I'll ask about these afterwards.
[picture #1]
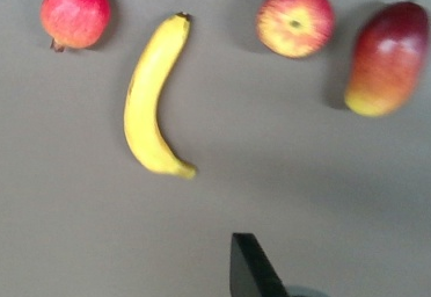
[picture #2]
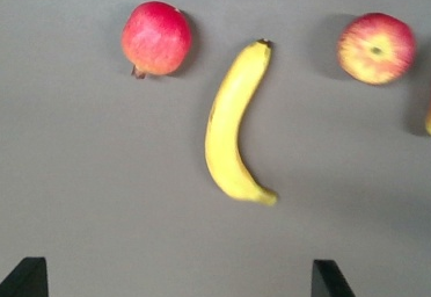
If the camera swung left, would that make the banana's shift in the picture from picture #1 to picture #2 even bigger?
Yes
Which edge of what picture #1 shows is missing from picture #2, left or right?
Right
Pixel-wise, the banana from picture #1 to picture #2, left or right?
Right
